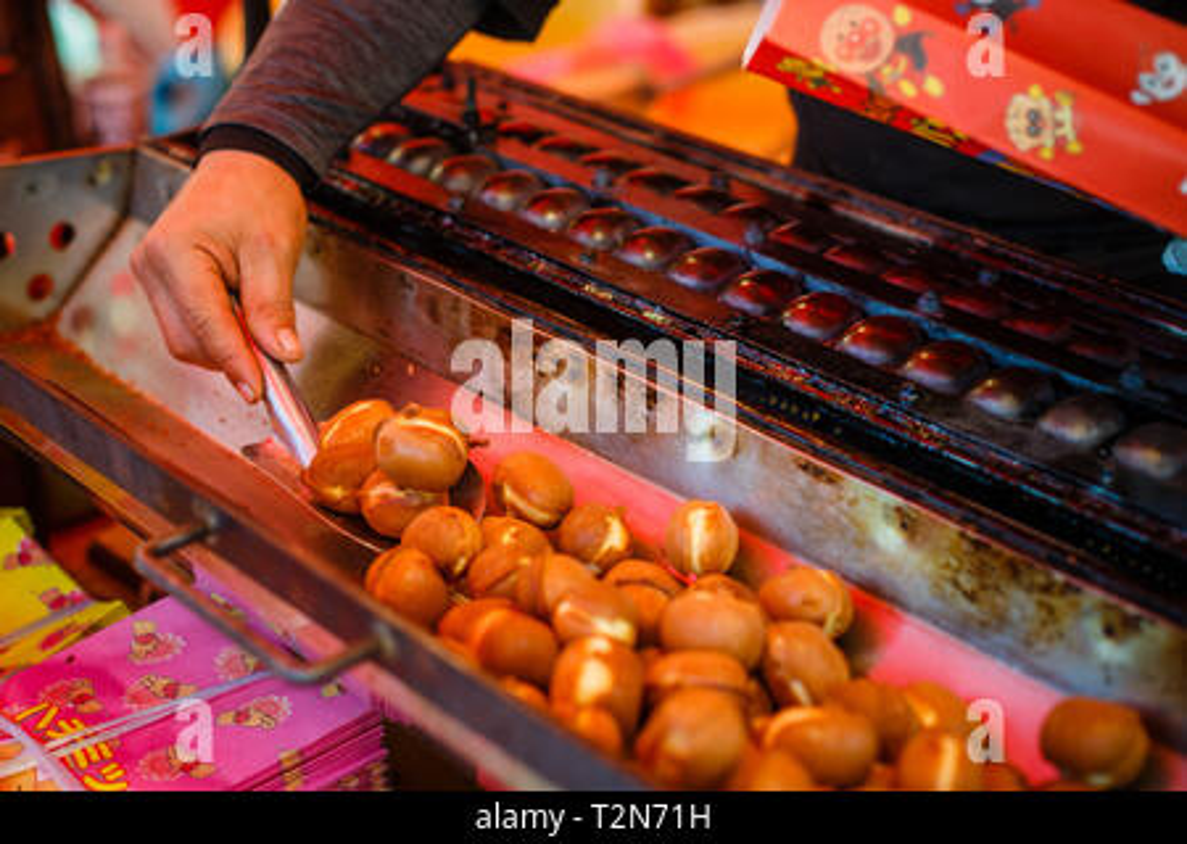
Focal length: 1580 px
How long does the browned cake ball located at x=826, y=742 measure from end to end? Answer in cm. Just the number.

4.3

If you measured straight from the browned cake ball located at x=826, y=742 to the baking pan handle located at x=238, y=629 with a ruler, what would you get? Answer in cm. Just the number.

23.2

